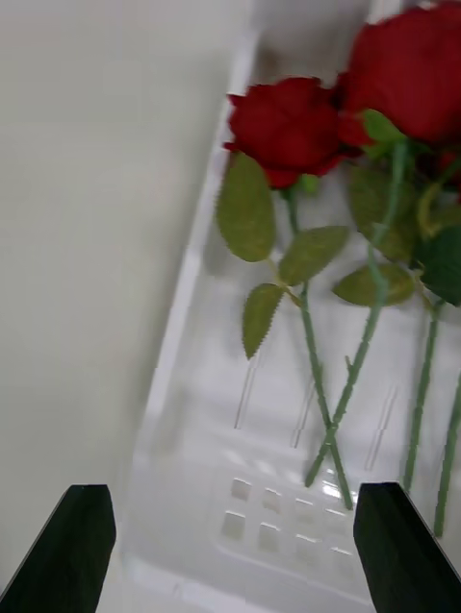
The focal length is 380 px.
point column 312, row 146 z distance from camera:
220 millimeters.
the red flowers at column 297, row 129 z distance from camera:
219 millimeters.
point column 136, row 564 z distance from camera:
211 millimeters.
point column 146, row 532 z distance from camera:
229 millimeters.
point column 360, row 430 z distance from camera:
291 millimeters.
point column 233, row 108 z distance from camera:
252 millimeters.
